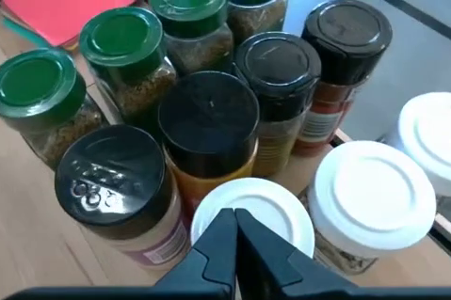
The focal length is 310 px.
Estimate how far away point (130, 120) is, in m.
0.181
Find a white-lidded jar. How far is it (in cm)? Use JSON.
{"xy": [446, 133], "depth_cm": 12.5}
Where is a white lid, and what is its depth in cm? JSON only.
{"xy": [371, 197], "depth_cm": 11.4}
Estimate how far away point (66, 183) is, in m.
0.118
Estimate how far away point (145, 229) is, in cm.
12.6
